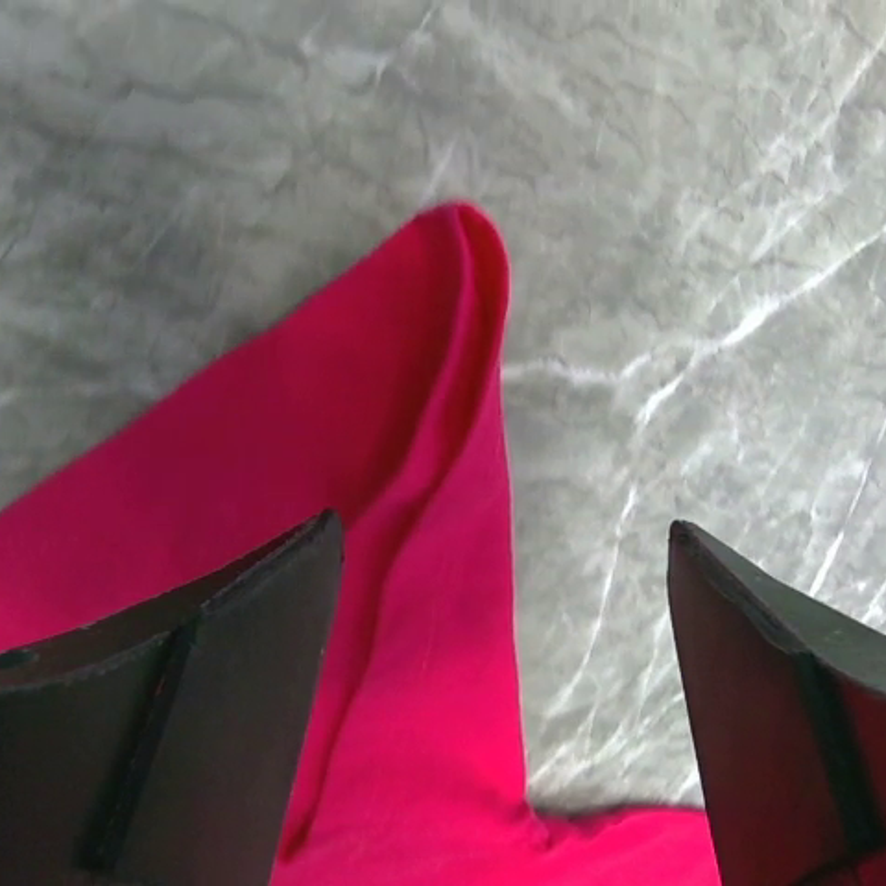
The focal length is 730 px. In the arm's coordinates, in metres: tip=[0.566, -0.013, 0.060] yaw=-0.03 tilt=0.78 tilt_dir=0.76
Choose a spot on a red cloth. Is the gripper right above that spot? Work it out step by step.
Red cloth: at (359, 410)
Where the gripper would land: (427, 479)
Offset right in the image ≈ -0.016 m
Offset up in the image ≈ 0.020 m
Image right, in the arm's axes = (cos(yaw), sin(yaw)) = (cos(-0.03), sin(-0.03)) = (1.000, -0.030)
Image up, in the arm's axes = (-sin(yaw), cos(yaw)) = (0.030, 1.000)
Move = offset right × image right + offset up × image up = -0.016 × (1.000, -0.030) + 0.020 × (0.030, 1.000) = (-0.015, 0.020) m
Goal = tip + move = (0.566, -0.013) + (-0.015, 0.020) = (0.551, 0.007) m
Length of the move = √((-0.015)² + 0.020²) = 0.025 m
Lined up (within 0.02 m)? 0.025 ≥ 0.02, so no
